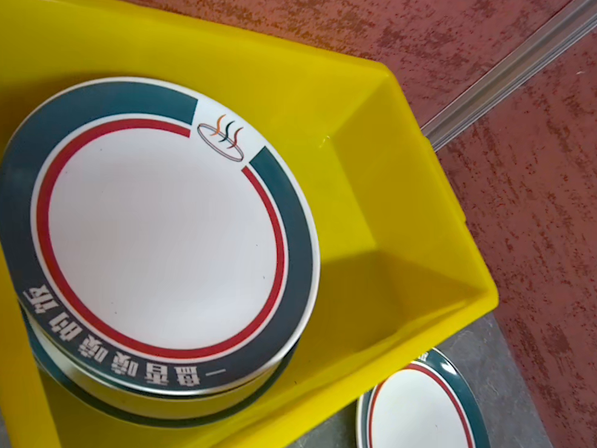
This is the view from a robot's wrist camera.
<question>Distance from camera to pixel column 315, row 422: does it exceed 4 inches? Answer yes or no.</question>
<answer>yes</answer>
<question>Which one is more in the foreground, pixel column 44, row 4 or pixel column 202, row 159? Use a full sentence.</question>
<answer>The nearer to the camera, of pixel column 44, row 4 and pixel column 202, row 159, is pixel column 44, row 4.</answer>
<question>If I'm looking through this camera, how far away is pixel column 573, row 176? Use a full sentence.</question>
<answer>The camera depth at pixel column 573, row 176 is 21.4 inches.</answer>
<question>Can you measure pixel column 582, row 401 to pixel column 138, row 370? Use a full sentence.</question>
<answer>The estimated distance from pixel column 138, row 370 to pixel column 582, row 401 is 24.1 inches.</answer>
